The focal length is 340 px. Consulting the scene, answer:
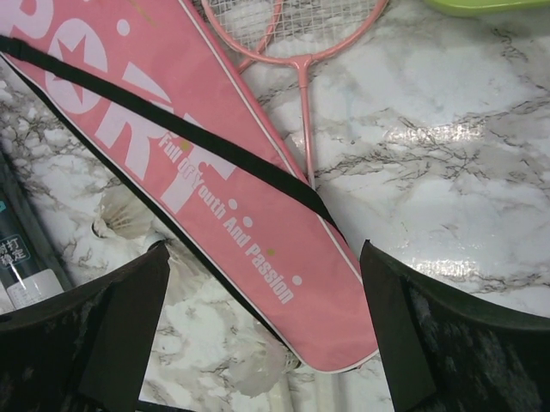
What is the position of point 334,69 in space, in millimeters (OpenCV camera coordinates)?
(56, -136, 329)

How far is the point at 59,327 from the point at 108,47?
14.98 inches

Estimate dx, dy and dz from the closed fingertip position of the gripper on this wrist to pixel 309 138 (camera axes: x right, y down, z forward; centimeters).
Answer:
(3.8, -8.9, 18.8)

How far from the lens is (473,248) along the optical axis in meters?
0.320

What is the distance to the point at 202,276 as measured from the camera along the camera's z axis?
40.2 cm

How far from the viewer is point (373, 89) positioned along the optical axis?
0.323 metres

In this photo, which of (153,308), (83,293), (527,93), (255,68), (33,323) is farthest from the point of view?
(255,68)

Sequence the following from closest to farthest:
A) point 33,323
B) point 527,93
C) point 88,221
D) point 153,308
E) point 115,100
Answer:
point 33,323 < point 153,308 < point 527,93 < point 115,100 < point 88,221

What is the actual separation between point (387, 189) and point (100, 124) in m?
0.335

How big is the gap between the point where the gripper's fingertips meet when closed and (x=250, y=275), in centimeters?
21.5

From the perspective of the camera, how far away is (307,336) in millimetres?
336

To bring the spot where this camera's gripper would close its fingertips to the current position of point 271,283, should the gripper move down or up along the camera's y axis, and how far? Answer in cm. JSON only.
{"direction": "down", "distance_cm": 5.9}

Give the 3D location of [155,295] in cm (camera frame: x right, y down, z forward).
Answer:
(-4.8, 3.4, 13.1)

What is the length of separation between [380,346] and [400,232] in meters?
0.231

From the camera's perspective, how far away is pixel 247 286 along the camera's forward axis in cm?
35.8

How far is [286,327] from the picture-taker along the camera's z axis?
13.52 inches

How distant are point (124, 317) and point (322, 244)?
0.237m

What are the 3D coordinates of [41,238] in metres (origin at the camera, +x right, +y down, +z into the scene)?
(-0.315, 0.041, 0.446)

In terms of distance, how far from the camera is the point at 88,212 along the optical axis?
0.440m

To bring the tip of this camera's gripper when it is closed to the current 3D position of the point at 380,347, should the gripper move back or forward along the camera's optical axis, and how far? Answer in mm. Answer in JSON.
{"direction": "back", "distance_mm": 26}

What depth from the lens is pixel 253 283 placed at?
0.356 metres

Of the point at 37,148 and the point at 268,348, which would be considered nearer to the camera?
the point at 268,348

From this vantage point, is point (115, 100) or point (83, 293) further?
point (115, 100)

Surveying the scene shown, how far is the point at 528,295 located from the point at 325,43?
0.308 meters

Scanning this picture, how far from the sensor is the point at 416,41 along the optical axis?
12.06 inches

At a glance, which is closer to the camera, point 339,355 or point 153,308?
point 153,308

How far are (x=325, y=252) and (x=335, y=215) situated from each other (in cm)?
4.7
